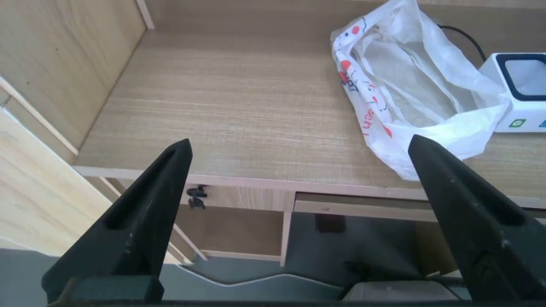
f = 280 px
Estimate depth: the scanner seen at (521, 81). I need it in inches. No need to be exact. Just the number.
16
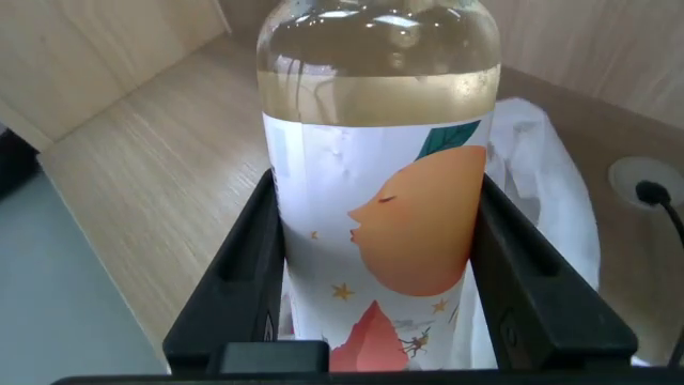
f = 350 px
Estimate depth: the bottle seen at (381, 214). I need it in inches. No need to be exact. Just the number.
3
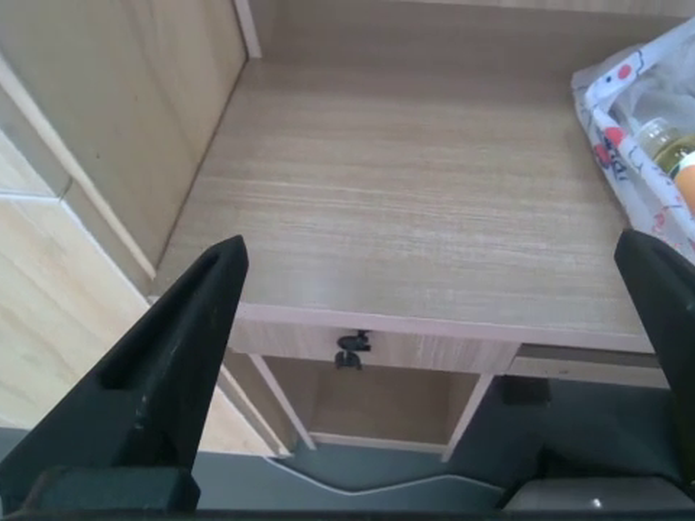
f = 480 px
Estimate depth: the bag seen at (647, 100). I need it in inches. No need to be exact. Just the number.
19
